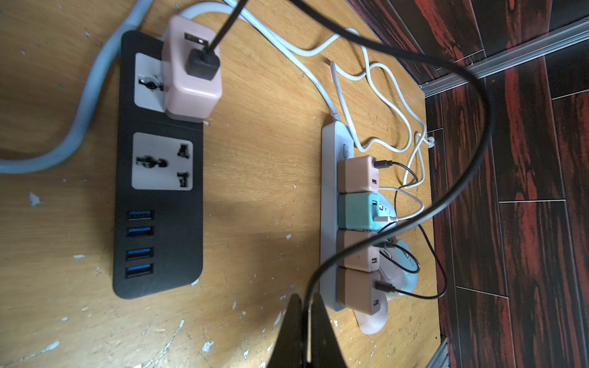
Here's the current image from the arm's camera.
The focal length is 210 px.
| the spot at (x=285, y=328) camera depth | 7.2 cm |
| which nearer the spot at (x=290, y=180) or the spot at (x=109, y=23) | the spot at (x=109, y=23) |
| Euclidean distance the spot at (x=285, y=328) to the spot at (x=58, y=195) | 15.6 cm |
